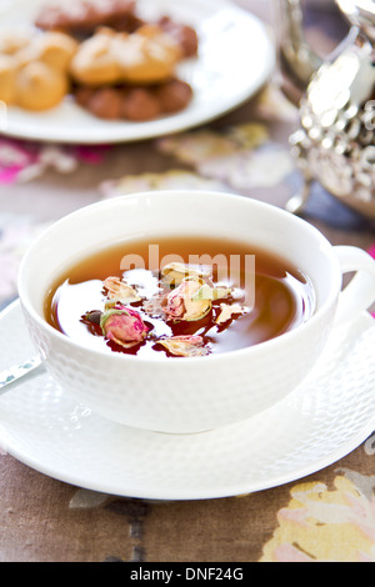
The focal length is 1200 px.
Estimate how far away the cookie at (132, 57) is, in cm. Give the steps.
Edge pixels: (71, 60), (181, 55)
True span ≈ 5.9 cm
Span in the image = √((181 - 71)² + (60 - 55)²) = 110 px
Distance = focal length · true span / span in the image = 1200 · 5.9 / 110 = 64.4 cm
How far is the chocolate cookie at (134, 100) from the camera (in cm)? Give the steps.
Edge pixels: (77, 103), (193, 92)
True span ≈ 6.2 cm
Span in the image = √((193 - 77)² + (103 - 92)²) = 117 px
Distance = focal length · true span / span in the image = 1200 · 6.2 / 117 = 63.6 cm
